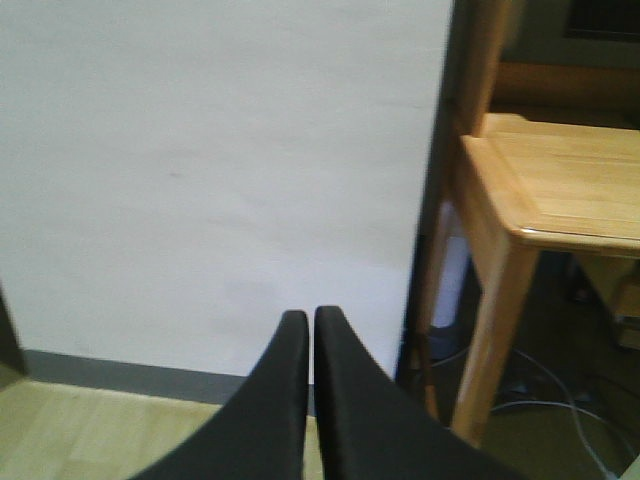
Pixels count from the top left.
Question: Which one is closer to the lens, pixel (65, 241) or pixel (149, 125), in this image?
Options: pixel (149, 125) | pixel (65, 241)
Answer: pixel (149, 125)

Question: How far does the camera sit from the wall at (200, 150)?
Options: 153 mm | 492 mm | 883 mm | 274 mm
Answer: 883 mm

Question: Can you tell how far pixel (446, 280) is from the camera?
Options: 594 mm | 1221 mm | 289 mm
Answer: 1221 mm

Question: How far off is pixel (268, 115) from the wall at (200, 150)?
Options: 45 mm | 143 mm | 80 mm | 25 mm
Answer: 143 mm

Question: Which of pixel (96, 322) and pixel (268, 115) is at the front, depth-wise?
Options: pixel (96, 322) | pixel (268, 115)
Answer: pixel (268, 115)

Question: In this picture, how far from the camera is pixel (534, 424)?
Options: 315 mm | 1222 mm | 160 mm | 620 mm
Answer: 1222 mm

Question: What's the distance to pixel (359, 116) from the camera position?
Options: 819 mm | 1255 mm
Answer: 819 mm

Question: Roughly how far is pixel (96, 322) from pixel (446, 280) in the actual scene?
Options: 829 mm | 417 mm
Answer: 829 mm

